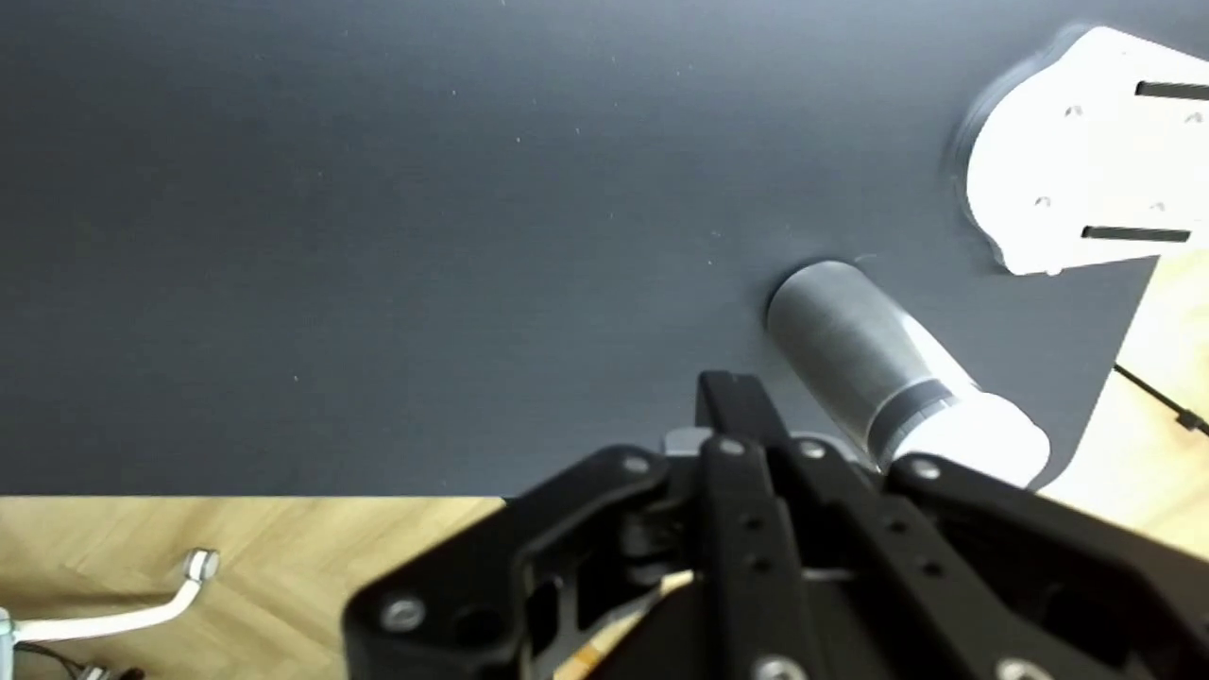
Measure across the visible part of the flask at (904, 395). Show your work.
Real size ≈ 8.1 cm
Edge pixels: (860, 447), (945, 349)
Apparent size = √((945 − 860)² + (447 − 349)²) = 130 px
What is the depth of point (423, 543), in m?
1.622
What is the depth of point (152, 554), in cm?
157.4
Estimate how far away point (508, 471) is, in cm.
65.0
